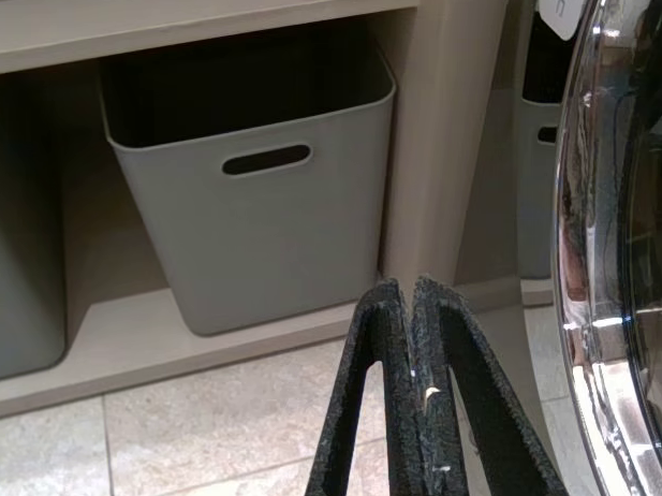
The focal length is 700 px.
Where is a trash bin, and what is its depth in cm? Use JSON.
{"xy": [255, 95], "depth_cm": 77.5}
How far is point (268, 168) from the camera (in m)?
0.613
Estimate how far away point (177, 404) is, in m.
0.794
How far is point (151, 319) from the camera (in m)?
0.812
